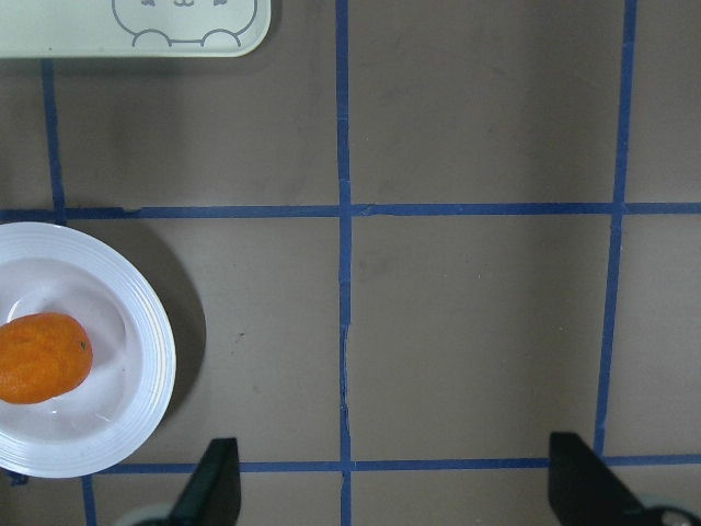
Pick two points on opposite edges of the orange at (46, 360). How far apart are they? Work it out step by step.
Physical size ≈ 7.0 cm
Endpoints: (46, 312), (46, 399)
Apparent size = 399 − 312 = 87 px
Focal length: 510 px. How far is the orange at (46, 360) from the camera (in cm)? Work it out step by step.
Depth = focal length × physical size ÷ apparent size = 510 × 7.0 ÷ 87 = 41.0 cm
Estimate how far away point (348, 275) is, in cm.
45.4
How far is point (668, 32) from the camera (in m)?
0.423
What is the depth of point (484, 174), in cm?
44.1
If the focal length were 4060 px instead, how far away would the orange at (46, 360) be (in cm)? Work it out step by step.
Depth = focal length × physical size ÷ apparent size = 4060 × 7.0 ÷ 87 = 326.7 cm
